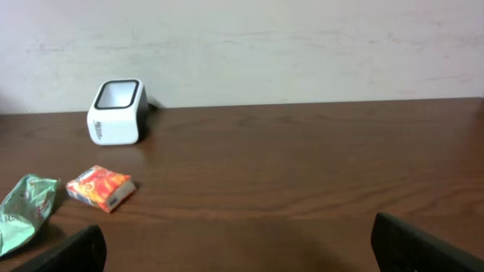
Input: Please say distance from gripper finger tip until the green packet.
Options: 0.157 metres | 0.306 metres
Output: 0.306 metres
